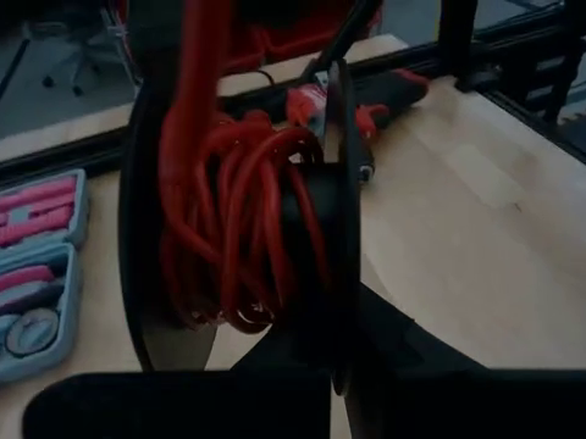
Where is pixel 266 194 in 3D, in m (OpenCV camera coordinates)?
(-0.006, -0.006, 0.092)

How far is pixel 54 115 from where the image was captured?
2.484 metres

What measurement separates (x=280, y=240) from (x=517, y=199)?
1.155ft

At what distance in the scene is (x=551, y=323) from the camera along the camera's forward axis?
0.912ft

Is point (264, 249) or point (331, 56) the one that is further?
point (331, 56)

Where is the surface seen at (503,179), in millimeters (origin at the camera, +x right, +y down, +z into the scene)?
(211, -40, 390)

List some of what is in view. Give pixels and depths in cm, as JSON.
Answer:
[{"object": "red coil", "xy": [227, 264], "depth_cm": 9.0}]

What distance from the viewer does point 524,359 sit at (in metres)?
0.263

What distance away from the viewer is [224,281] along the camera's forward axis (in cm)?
9.1

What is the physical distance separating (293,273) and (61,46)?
3.815m

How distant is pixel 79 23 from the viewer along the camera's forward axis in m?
2.672

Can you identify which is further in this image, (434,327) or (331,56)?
(331,56)

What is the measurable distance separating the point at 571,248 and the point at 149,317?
0.350 m

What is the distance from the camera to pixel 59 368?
312 mm

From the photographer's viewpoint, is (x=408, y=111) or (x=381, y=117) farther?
(x=408, y=111)

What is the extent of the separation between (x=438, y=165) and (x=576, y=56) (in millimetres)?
376

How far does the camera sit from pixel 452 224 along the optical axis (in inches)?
14.10

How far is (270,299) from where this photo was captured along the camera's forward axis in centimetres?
9.2
